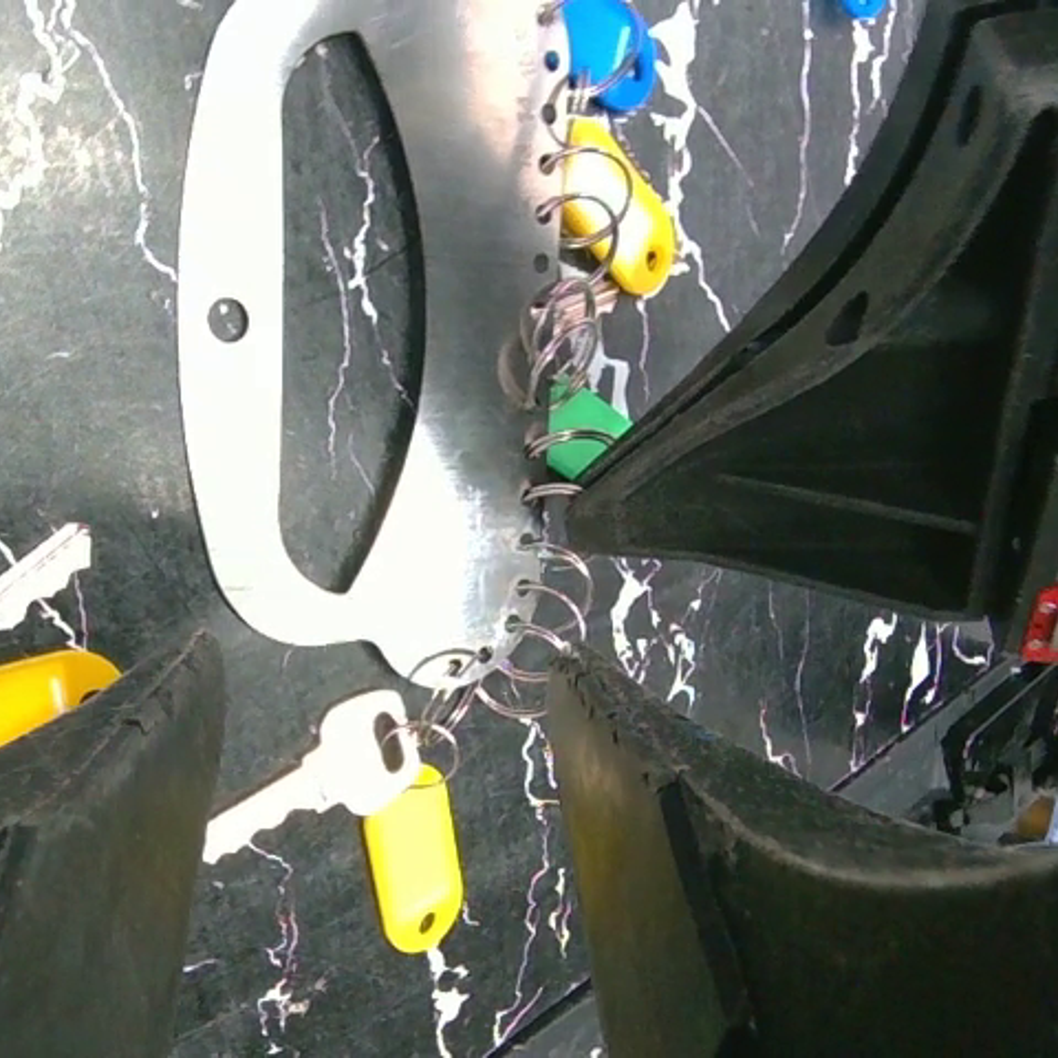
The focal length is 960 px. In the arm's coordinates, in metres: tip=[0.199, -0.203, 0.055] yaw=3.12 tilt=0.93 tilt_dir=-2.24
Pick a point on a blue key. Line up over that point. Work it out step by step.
Blue key: at (611, 45)
Where the gripper would land: (250, 601)
Gap right in the image ~ 0.088 m
Gap up in the image ~ 0.113 m
Image right, in the arm's axes = (cos(yaw), sin(yaw)) = (cos(3.12), sin(3.12)) = (-1.000, 0.022)
Image up, in the arm's axes = (-sin(yaw), cos(yaw)) = (-0.022, -1.000)
Move = gap right * image right + gap up * image up = 0.088 * (-1.000, 0.022) + 0.113 * (-0.022, -1.000) = (-0.090, -0.111) m
New position = tip + move = (0.199, -0.203) + (-0.090, -0.111) = (0.109, -0.314) m
Length of the move = sqrt((-0.090)**2 + (-0.111)**2) = 0.143 m
Already lined up (within 0.02 m)? 0.143 >= 0.02, so no
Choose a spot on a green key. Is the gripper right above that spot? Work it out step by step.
Green key: at (587, 413)
Where the gripper would land: (250, 601)
Gap right in the image ~ 0.087 m
Gap up in the image ~ 0.033 m
Image right, in the arm's axes = (cos(yaw), sin(yaw)) = (cos(3.12), sin(3.12)) = (-1.000, 0.022)
Image up, in the arm's axes = (-sin(yaw), cos(yaw)) = (-0.022, -1.000)
Move = gap right * image right + gap up * image up = 0.087 * (-1.000, 0.022) + 0.033 * (-0.022, -1.000) = (-0.088, -0.031) m
New position = tip + move = (0.199, -0.203) + (-0.088, -0.031) = (0.111, -0.234) m
Length of the move = sqrt((-0.088)**2 + (-0.031)**2) = 0.093 m
Lined up (within 0.02 m)? 0.093 >= 0.02, so no
